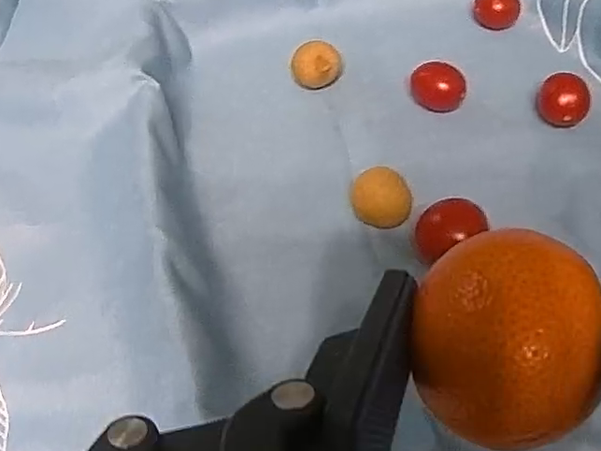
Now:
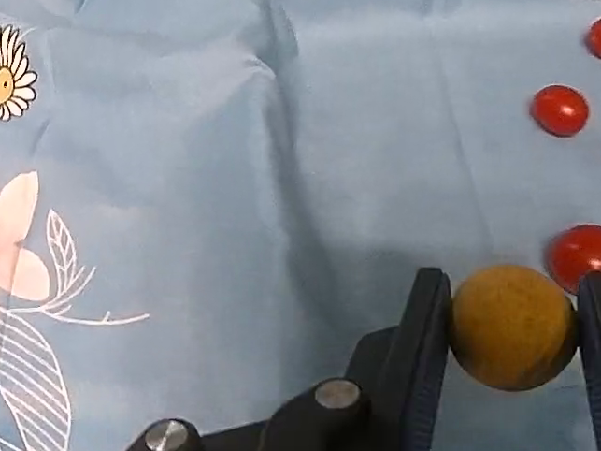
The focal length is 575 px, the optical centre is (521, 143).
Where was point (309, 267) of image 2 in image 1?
[185, 261]
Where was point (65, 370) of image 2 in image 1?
[1, 378]
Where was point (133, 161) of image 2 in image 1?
[48, 181]
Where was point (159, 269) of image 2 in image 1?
[72, 278]
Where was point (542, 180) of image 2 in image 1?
[420, 157]
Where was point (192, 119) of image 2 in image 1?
[93, 136]
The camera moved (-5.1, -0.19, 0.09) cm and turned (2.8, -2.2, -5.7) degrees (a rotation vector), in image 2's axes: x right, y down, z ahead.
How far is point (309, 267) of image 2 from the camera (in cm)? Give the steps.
Match in image 1: (185, 261)
Lens distortion: too large to triangulate
Estimated depth ≈ 20.1 cm
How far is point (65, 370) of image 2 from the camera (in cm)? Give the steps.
Match in image 1: (1, 378)
Lens distortion: too large to triangulate
Estimated depth ≈ 15.6 cm
